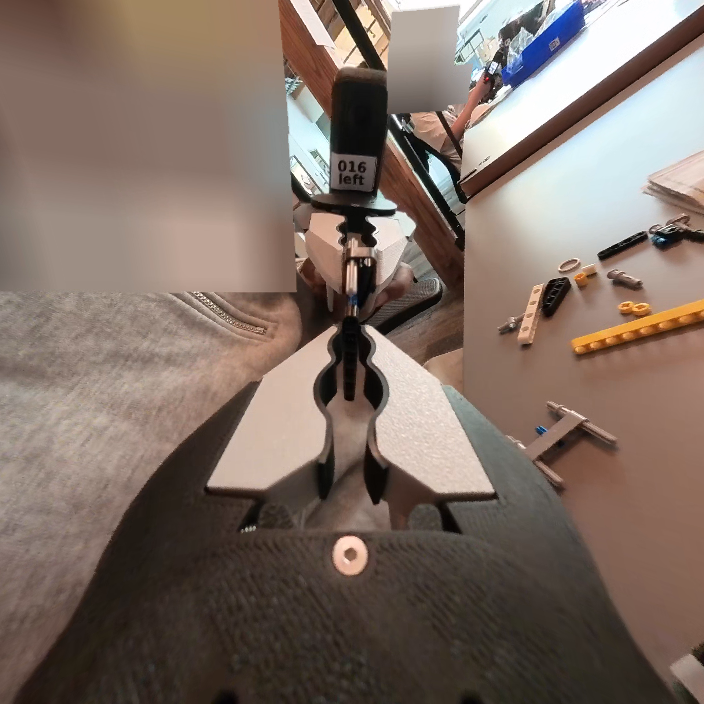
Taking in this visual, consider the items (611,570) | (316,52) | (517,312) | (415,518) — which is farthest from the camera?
(316,52)

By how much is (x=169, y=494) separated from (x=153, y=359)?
6.87 inches

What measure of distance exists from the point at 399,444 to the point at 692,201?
11.89 inches

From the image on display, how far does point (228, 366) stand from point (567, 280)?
27.6cm

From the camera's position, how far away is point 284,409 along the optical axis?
0.084m

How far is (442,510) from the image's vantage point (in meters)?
0.062

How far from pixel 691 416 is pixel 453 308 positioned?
70.39 inches

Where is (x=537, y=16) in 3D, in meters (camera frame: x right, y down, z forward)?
(1.143, -2.063, 1.817)

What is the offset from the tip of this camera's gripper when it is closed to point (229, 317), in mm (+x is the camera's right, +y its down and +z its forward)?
(-98, -13, 84)

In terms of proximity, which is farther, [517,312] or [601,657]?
[517,312]

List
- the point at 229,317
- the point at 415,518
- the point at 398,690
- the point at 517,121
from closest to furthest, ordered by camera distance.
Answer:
the point at 398,690 < the point at 415,518 < the point at 229,317 < the point at 517,121

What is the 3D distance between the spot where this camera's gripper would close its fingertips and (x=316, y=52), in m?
1.962

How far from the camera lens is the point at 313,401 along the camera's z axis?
0.087m

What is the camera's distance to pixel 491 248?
1.302 feet

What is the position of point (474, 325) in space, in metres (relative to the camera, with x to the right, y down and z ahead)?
(0.122, -0.026, 0.296)

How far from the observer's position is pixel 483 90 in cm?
163.8

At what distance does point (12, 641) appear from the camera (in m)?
0.119

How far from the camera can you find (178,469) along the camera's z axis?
0.068 m

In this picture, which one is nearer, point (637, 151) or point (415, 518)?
point (415, 518)

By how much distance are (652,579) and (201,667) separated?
0.151m

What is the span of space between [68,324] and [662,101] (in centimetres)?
66.4

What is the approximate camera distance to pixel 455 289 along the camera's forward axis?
6.569 feet

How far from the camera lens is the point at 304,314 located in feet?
0.925

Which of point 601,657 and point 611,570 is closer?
point 601,657

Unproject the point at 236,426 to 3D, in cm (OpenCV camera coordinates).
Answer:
(-3.1, 2.0, 7.9)

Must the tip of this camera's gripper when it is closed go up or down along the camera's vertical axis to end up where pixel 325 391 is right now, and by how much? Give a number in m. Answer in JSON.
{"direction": "down", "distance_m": 0.028}

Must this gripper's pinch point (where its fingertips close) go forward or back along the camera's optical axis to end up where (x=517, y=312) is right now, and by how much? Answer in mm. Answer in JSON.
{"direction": "forward", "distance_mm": 114}
